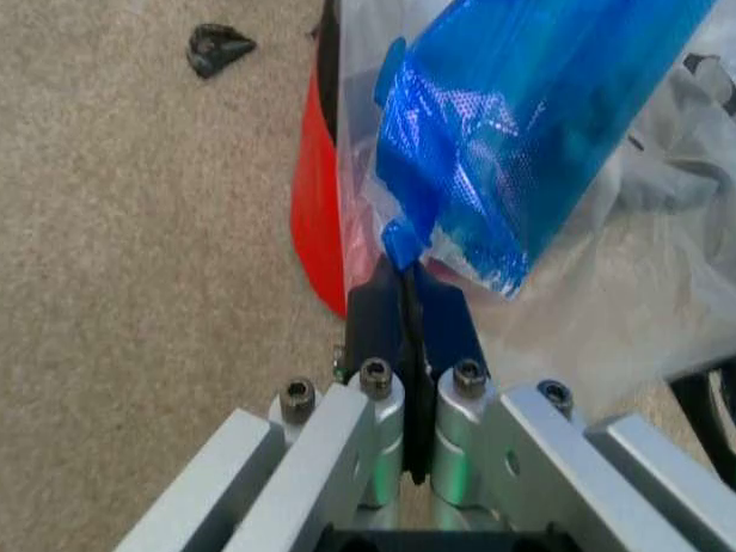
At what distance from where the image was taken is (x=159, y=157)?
347 millimetres

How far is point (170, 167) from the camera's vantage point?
34.8cm

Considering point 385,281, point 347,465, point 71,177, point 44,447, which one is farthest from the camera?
point 71,177

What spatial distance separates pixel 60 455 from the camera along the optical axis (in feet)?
0.85

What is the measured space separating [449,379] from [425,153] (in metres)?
0.05

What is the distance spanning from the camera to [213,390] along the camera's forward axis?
0.31 meters

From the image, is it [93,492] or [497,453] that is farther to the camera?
[93,492]

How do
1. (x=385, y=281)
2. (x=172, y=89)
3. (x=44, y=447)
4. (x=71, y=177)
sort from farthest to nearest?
(x=172, y=89) > (x=71, y=177) > (x=44, y=447) > (x=385, y=281)

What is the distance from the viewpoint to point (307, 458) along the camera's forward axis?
0.07m

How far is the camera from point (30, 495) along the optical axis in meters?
0.25

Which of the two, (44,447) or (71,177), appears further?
(71,177)

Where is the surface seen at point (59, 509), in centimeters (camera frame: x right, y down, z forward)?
(-20.3, 11.5, 25.3)

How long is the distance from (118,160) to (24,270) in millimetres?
95

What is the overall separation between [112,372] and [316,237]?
6.65 inches

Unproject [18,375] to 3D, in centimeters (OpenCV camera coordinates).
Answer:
(-24.0, 5.1, 26.4)

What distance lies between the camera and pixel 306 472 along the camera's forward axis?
66 millimetres

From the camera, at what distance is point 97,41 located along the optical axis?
1.165 feet

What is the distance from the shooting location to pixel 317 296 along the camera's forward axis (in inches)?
14.49

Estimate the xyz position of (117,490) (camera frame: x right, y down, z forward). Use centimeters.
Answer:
(-17.4, 11.2, 26.7)

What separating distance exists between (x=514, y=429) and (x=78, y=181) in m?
0.37

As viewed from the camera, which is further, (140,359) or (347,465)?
(140,359)

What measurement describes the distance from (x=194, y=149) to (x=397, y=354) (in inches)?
12.97

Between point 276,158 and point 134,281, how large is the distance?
156 millimetres
